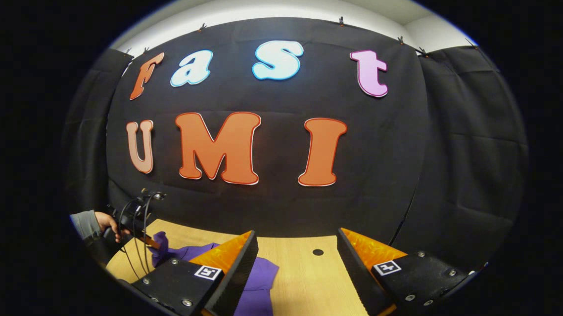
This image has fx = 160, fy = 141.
How much distance separates the camera from point 205,203? Tell me briefly. Answer: The depth of point 205,203 is 64.4 cm.
distance camera point 184,216
Tell me briefly. Answer: The distance from the camera to point 184,216 is 68.1 cm.
What is the direct line distance between point 339,256 and point 292,275? Use a full sentence. Answer: In the real scene, point 339,256 and point 292,275 are separated by 24.6 cm, point to point.
What's the 3D distance point 314,265 to point 213,147? Use a full sentence. Answer: In the real scene, point 314,265 and point 213,147 are separated by 68.2 cm, point to point.
